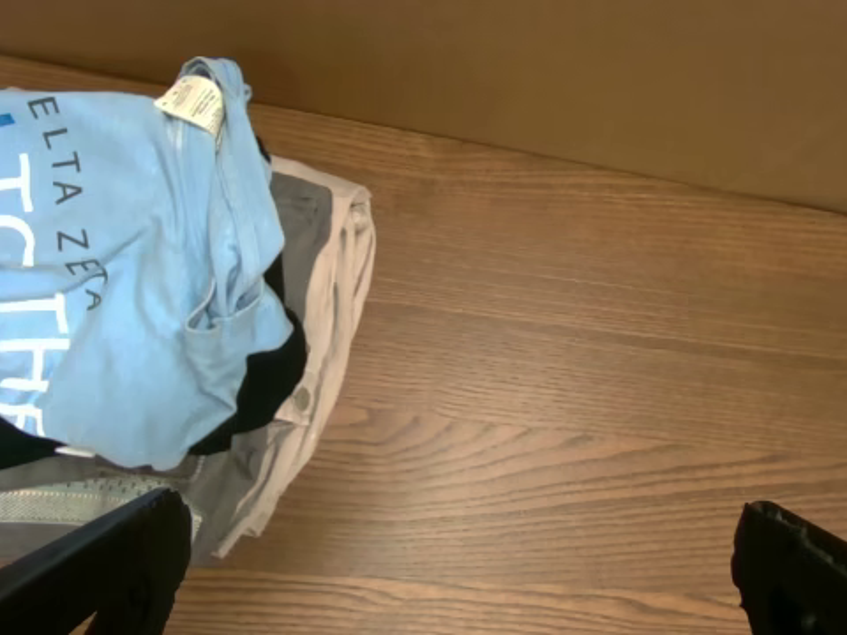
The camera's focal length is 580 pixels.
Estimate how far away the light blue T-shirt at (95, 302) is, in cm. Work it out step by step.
True span ≈ 18.9 cm
Edge pixels: (95, 94), (95, 452)
Apparent span = 452 - 94 = 358 px
Depth = focal length · true span / apparent span = 580 · 18.9 / 358 = 30.6 cm
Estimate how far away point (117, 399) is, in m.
0.301
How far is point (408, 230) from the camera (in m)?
0.497
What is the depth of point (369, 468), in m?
0.440
